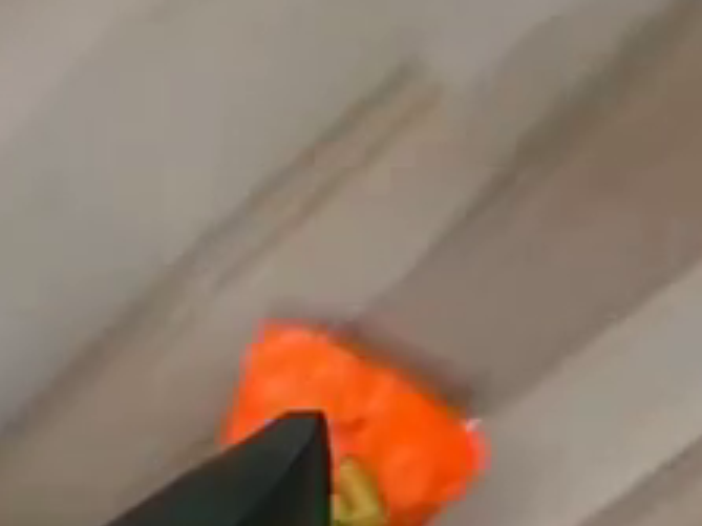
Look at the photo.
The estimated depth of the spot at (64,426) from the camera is 0.226 m.
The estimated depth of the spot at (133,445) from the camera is 0.226 m.
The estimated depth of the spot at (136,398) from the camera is 0.222 m.
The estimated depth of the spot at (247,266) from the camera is 0.212 m.
